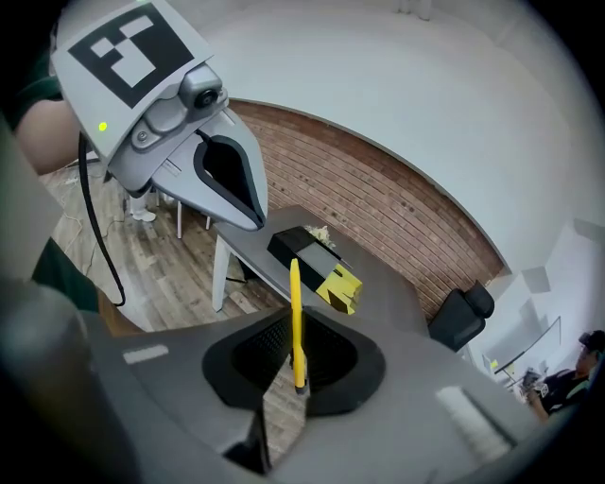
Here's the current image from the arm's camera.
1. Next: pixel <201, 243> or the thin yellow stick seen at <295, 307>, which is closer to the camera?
thin yellow stick seen at <295, 307>
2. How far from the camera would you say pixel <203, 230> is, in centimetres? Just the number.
145.6
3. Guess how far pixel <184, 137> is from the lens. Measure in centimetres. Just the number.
7.5
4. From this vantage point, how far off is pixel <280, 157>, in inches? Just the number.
46.6
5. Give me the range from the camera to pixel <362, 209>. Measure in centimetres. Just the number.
102.5
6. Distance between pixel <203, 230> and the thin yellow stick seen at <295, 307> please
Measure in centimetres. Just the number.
174.7
